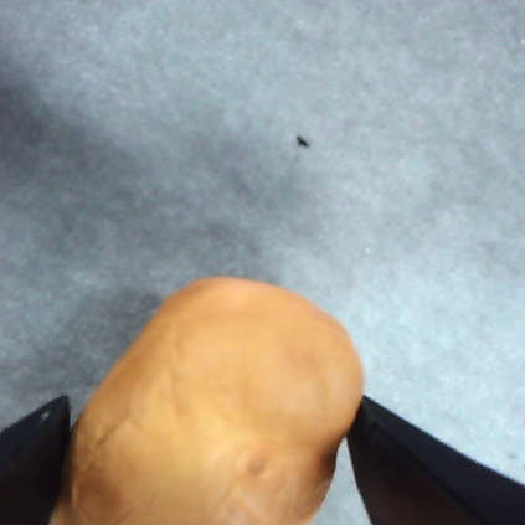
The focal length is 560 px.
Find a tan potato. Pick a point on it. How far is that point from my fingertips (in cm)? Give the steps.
Where the fingertips would meet: at (207, 412), depth ≈ 13.3 cm
Tan potato: at (207, 435), depth ≈ 10.0 cm
Forward = object depth - fingertip depth = 10.0 - 13.3 = -3.3 cm
Right of the fingertips ≈ 0.0 cm
Down from the fingertips ≈ -0.3 cm
Total distance = √(forward² + right² + down²) = √((-3.3)² + 0.0² + (-0.3)²) = 3.3 cm
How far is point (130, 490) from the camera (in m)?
0.10
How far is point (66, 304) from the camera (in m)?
0.16
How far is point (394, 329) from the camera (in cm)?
16.5
